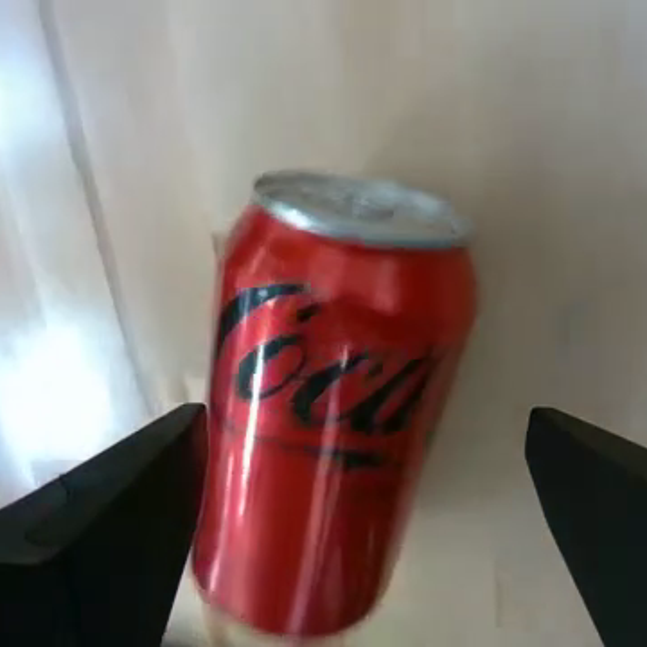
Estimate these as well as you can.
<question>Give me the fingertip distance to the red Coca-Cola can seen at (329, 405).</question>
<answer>About 0.4 in.</answer>
